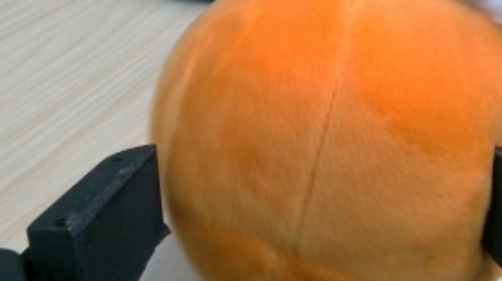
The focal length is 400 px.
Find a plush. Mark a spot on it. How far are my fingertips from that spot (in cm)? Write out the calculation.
Where the fingertips would meet: pixel (315, 166), depth ~ 11.4 cm
Plush: pixel (348, 89), depth ~ 8.6 cm
Forward = object depth - fingertip depth = 8.6 - 11.4 = -2.8 cm
Right of the fingertips ~ 0.5 cm
Down from the fingertips ~ -1.8 cm
Straight-line distance = sqrt(forward**2 + right**2 + down**2) = sqrt((-2.8)**2 + 0.5**2 + (-1.8)**2) = 3.4 cm
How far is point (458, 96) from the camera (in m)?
0.083
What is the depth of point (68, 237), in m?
0.061
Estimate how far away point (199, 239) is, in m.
0.086
